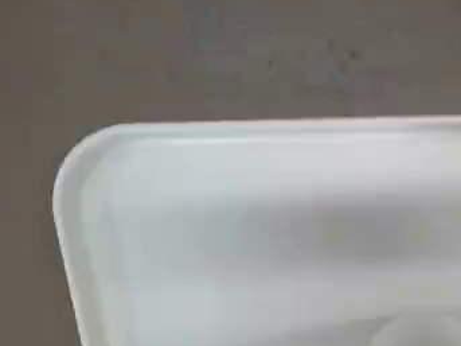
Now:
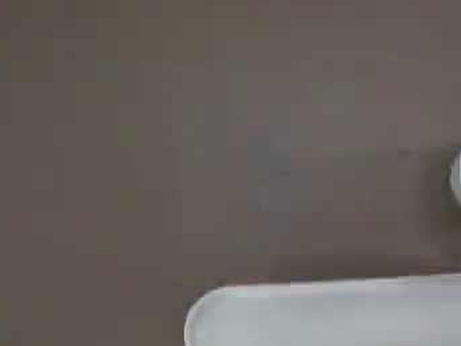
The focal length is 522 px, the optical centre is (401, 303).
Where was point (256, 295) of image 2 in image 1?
[174, 142]
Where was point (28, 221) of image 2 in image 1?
out of view
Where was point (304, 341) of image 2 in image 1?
[262, 228]
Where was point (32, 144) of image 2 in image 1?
out of view
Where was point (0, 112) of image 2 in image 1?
out of view
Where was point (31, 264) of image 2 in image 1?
out of view
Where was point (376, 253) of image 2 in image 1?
[390, 71]
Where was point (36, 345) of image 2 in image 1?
out of view
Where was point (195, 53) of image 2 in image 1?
out of view
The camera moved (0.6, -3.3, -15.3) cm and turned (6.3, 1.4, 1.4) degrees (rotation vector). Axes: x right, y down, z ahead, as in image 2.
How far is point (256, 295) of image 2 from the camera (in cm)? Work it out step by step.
Match in image 1: (174, 142)
Lens distortion: small
With the camera's turn undone = (174, 142) rotated by (-6.3, -1.4, -1.4) degrees = (162, 207)
Shift in x = 162 − 256 = -94 px
Pixels from centre = 162 − 401 = -239 px
Depth = (focal length × move right − pixels from centre × move ahead) / shift = (522 × 0.6 − (-239) × (-15.3)) / (-94) = (313.2 − 3656.7) / (-94) = -3343.5 / (-94) = 35.6 cm
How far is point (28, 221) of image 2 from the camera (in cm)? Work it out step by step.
Match in image 1: out of view, so can't triangulate
Estimated depth ≈ 34.0 cm
